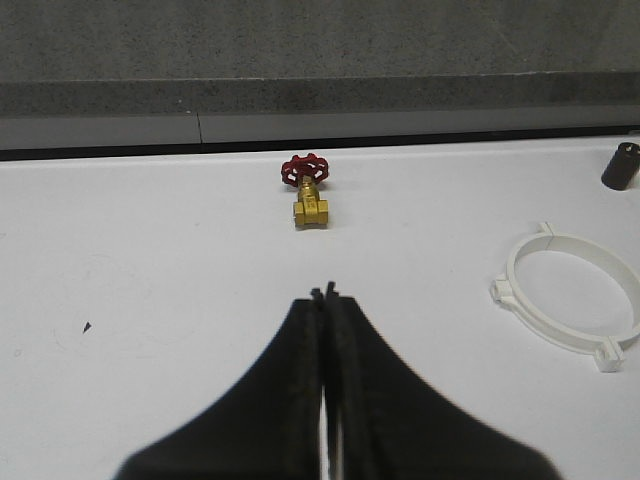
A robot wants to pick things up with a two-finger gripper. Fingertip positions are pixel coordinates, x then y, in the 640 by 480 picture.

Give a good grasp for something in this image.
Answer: [[288, 195], [328, 196]]

